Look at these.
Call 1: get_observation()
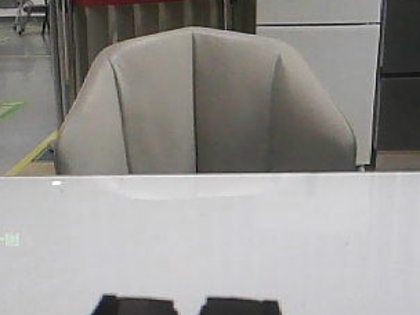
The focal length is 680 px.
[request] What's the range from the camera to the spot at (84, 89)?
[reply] Approximately 114.3 centimeters.
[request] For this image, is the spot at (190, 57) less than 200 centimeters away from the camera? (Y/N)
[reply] Y.
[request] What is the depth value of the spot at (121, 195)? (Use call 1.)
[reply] It's roughly 83.8 centimeters from the lens.
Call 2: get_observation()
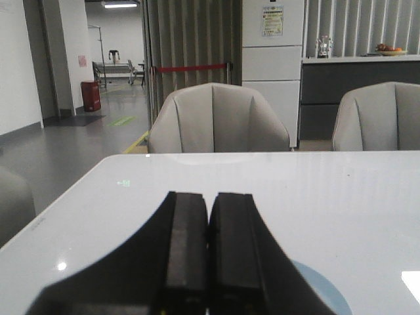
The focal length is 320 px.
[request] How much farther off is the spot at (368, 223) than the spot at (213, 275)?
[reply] 44.8 centimeters.
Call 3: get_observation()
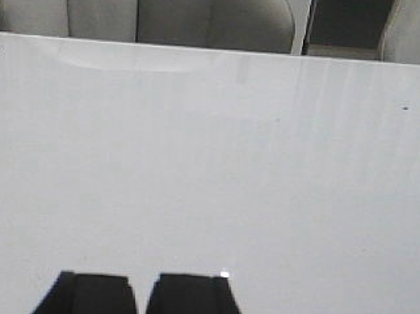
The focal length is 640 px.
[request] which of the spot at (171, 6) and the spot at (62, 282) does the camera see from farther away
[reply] It's the spot at (171, 6).
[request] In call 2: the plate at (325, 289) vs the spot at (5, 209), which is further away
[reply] Looks like the spot at (5, 209).
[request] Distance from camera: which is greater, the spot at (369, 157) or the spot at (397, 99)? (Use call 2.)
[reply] The spot at (397, 99) is the more distant one.
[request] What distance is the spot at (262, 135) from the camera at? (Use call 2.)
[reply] Its depth is about 112.5 centimeters.
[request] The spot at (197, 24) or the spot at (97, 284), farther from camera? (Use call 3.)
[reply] The spot at (197, 24) is deeper.
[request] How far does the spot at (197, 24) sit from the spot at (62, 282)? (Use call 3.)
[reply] My estimate is 105.6 centimeters.
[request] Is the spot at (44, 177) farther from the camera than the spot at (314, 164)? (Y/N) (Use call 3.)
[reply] N.
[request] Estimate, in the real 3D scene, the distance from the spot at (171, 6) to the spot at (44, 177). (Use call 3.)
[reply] 69.3 centimeters or so.
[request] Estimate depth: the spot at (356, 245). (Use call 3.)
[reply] About 46.9 centimeters from the camera.
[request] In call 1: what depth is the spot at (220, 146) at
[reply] Around 119.0 centimeters.
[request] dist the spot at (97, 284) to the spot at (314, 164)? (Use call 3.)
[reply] The distance is about 49.2 centimeters.
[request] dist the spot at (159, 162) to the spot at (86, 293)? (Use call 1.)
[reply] Estimated: 60.2 centimeters.
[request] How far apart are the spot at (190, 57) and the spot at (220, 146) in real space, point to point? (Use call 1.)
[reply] About 16.6 centimeters, straight-line.
